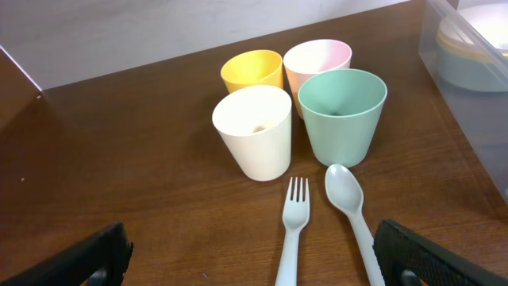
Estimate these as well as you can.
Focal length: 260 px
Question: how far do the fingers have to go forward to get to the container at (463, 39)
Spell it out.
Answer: Seven inches.

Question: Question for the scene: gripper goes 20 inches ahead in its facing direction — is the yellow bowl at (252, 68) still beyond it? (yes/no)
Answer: No.

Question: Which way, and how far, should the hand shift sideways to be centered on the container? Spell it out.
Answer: Eight inches right.

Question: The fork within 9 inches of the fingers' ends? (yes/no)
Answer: Yes.

